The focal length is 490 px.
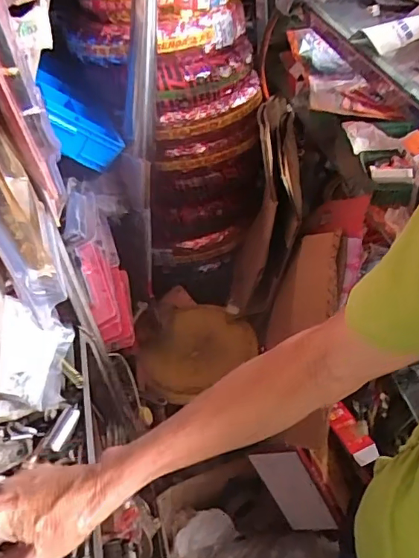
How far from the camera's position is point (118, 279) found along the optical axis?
3.116 ft

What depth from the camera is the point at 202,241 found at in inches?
57.40

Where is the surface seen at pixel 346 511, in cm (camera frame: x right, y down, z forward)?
(30.9, 52.6, 106.0)

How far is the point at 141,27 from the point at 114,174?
341 mm

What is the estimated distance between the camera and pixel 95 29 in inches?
45.94

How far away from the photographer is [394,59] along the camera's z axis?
2.593ft

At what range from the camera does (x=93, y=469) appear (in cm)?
40.0

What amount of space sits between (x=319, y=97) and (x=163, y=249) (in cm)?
61.1

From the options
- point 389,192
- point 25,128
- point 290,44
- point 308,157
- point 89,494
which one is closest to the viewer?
point 25,128

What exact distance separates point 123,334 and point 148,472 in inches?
18.01

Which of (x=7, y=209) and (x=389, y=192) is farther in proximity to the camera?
(x=389, y=192)

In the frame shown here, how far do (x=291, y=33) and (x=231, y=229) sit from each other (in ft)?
2.337

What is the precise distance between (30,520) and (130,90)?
3.436 feet

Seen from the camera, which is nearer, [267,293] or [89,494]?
[89,494]

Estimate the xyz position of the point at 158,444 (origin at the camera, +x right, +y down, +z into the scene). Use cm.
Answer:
(-3.9, 13.2, 39.1)

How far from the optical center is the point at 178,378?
1.106 m

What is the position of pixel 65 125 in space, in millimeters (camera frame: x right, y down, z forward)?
(-297, -322, 1072)

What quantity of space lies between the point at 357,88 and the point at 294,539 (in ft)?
3.699

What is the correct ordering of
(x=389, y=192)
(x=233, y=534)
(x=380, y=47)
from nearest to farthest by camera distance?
(x=380, y=47) → (x=389, y=192) → (x=233, y=534)

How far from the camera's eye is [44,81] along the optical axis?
1.250 meters

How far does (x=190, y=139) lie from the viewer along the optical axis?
1.289 meters

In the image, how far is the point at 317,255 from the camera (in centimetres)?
104.7

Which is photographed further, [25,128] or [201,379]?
[201,379]
